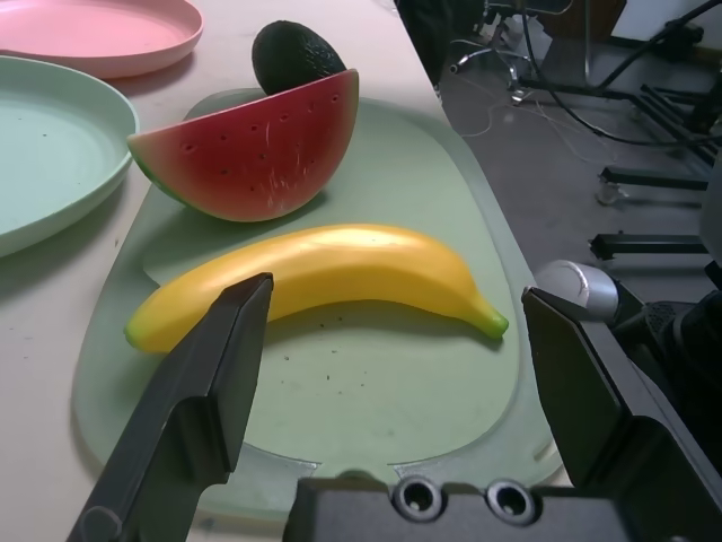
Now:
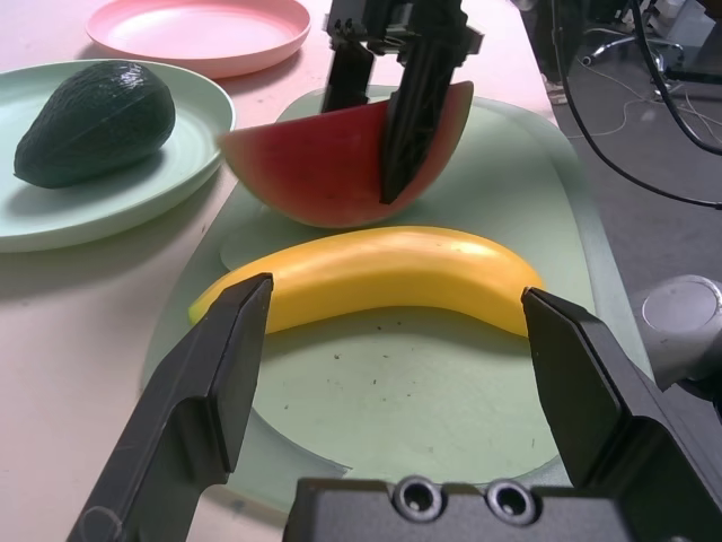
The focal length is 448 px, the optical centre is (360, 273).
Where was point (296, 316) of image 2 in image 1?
hidden
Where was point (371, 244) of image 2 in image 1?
[310, 244]
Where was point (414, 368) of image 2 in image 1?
[363, 360]
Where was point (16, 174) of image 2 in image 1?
out of view
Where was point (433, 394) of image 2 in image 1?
[385, 382]
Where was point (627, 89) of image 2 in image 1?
[490, 95]
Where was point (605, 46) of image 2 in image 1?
[467, 56]
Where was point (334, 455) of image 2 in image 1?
[301, 454]
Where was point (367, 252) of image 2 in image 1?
[307, 252]
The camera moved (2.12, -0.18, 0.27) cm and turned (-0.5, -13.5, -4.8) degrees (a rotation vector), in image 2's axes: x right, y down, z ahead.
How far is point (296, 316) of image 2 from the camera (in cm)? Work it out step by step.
In image 1: hidden, so can't triangulate
Depth ≈ 18.6 cm
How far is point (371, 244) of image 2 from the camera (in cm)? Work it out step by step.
In image 1: (310, 244)
Lens distortion: small
Without the rotation = (310, 244) rotated by (0.5, 13.5, 4.8) degrees = (419, 240)
Parallax in x = 419 - 371 = 48 px
Pixels from centre = 419 - 360 = 59 px
Depth = (focal length × move right - pixels from centre × move ahead) / parallax = (448 × 2.12 - 59 × 0.27) / 48 = (949.76 - 15.93) / 48 = 933.83 / 48 = 19.5 cm
